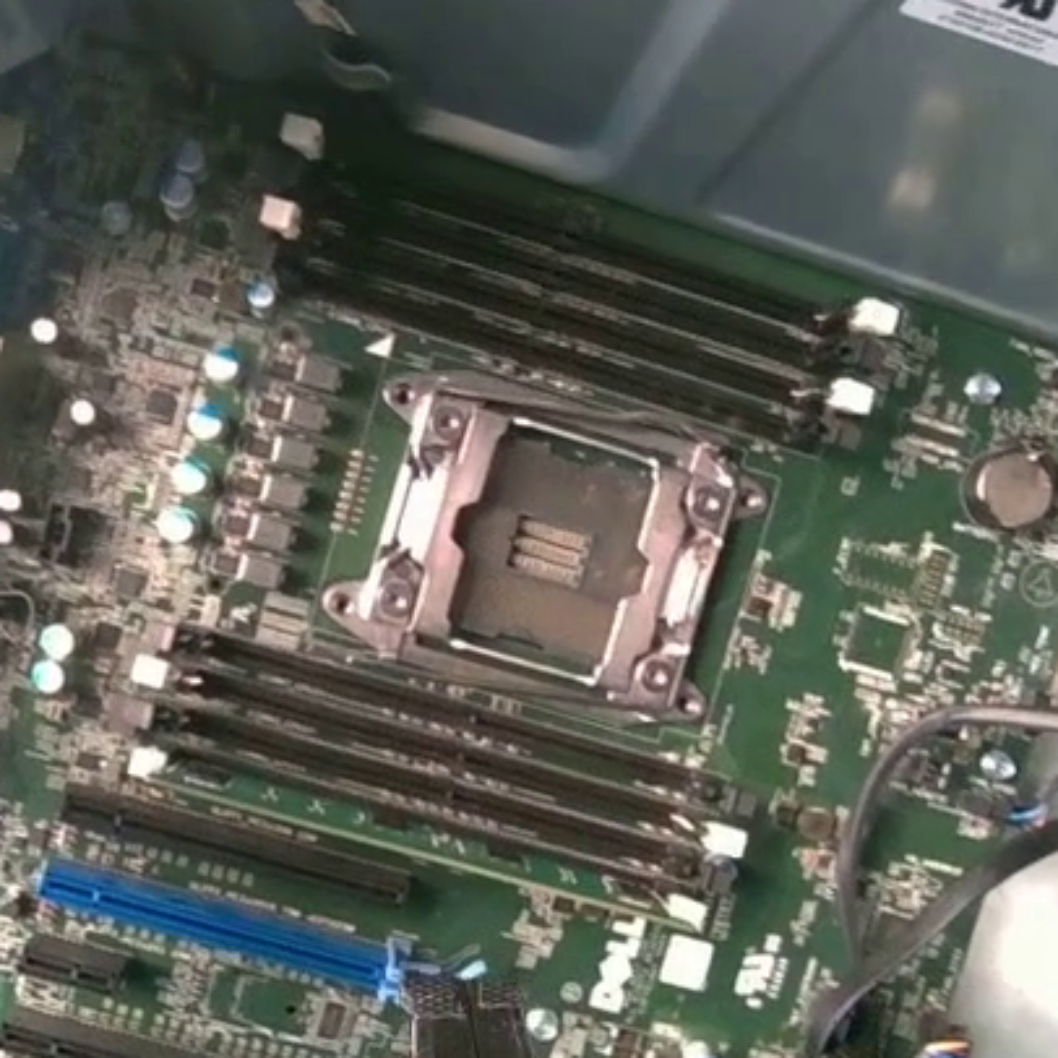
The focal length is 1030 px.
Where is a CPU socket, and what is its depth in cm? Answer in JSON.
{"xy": [556, 530], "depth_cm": 26.9}
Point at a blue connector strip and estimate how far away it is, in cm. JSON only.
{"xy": [207, 921], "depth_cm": 26.1}
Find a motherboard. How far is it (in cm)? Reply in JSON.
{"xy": [480, 548], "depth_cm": 26.7}
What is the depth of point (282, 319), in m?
0.27
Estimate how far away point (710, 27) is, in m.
0.19
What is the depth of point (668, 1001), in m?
0.28
